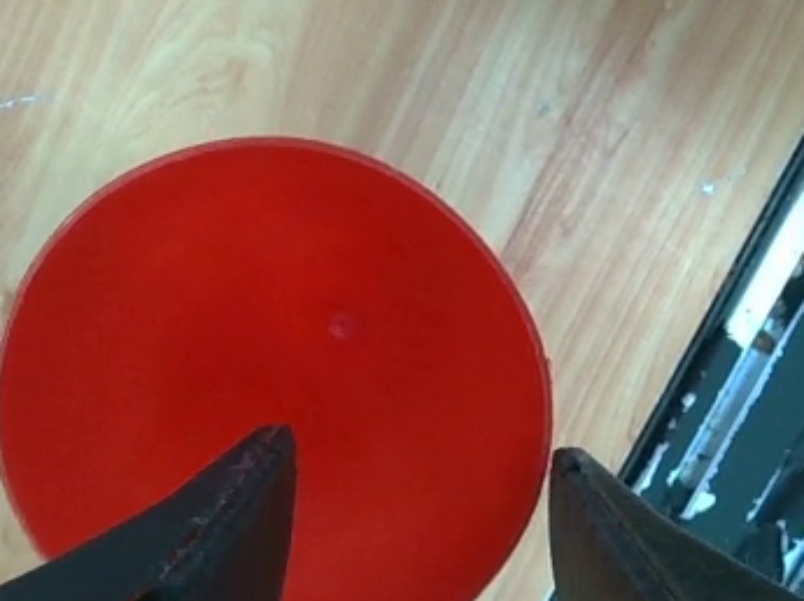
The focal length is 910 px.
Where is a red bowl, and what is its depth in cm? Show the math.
Position in the image: (245, 285)
Edges: (33, 267), (528, 517)
Span in the image = sqrt((528 - 33)**2 + (517 - 267)**2) = 555 px
Physical span ~ 8.1 cm
Depth = focal length * physical span / span in the image = 910 * 8.1 / 555 = 13.3 cm
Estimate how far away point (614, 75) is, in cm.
28.9
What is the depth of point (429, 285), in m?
0.13
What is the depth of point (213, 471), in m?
0.12
